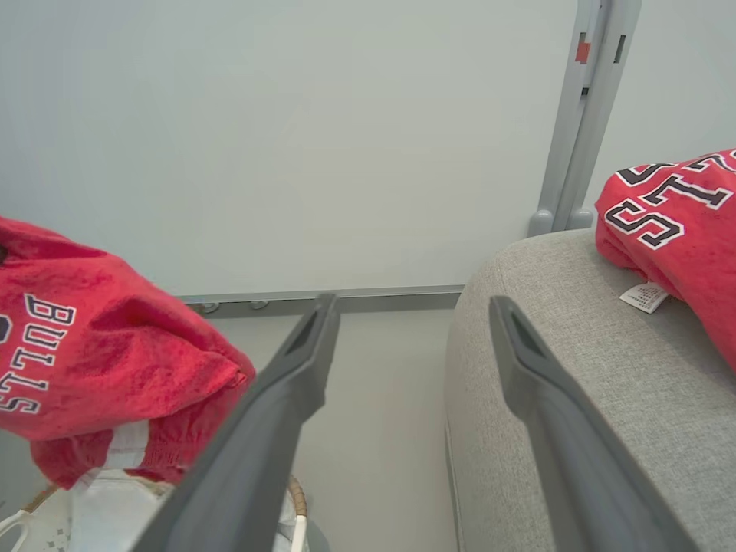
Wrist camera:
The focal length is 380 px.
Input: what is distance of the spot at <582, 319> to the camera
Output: 26.5 cm
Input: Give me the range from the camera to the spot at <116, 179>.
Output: 62.9 cm
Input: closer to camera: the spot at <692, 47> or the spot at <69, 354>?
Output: the spot at <69, 354>
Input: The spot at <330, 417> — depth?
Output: 61.0 cm
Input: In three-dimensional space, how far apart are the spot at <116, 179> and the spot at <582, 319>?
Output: 69.6 cm
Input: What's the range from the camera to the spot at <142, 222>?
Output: 67.5 cm
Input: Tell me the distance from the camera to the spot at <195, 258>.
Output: 71.6 cm
